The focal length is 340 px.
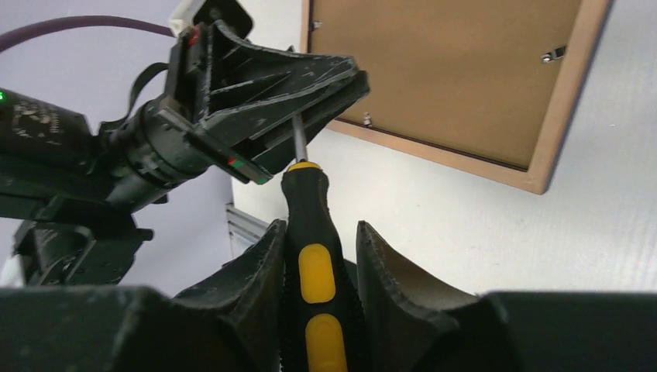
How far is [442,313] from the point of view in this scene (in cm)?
4.4

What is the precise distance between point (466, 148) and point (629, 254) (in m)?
0.149

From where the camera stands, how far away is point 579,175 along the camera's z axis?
26.4 cm

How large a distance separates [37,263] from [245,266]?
0.250 m

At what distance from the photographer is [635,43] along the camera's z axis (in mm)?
226

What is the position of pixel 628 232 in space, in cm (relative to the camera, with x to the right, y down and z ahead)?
(22.5, 3.3, 24.9)

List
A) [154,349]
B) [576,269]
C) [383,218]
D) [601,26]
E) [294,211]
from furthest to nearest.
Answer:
[383,218], [576,269], [601,26], [294,211], [154,349]

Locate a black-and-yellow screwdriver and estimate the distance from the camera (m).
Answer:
(314, 271), 0.108 m

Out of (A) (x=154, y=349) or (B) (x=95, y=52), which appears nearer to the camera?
(A) (x=154, y=349)

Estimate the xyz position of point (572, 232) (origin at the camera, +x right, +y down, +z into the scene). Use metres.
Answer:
(0.203, 0.036, 0.275)

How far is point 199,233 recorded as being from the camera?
2.583 feet

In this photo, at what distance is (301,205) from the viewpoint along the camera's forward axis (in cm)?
12.5

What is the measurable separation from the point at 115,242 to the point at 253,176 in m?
0.118

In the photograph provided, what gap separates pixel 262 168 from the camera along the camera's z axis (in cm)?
21.3

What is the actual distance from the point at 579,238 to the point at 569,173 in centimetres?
5.4

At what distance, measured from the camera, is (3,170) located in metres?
0.175

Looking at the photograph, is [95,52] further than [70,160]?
Yes

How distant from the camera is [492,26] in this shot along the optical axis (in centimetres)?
28.7
